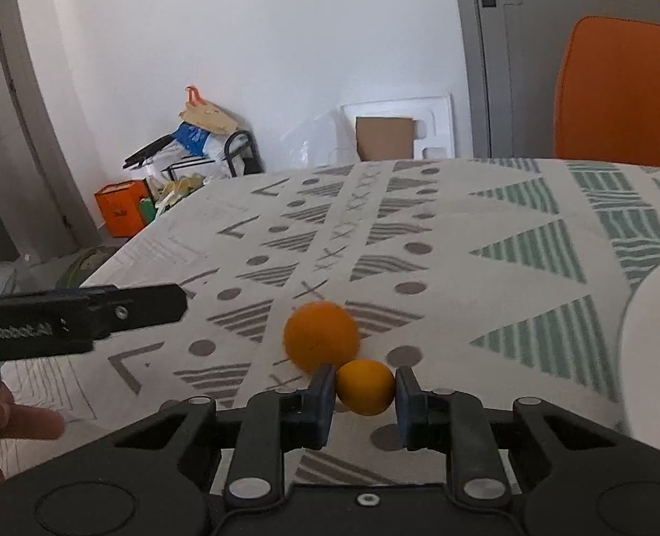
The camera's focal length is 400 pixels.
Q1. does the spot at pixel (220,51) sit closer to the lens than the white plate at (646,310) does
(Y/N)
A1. N

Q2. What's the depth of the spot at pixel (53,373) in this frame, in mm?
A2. 256 millimetres

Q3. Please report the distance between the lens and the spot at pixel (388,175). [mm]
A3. 394 millimetres

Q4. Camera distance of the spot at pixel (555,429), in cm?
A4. 7.3 centimetres

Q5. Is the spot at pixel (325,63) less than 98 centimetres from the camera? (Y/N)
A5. N

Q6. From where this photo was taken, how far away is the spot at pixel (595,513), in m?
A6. 0.041 metres

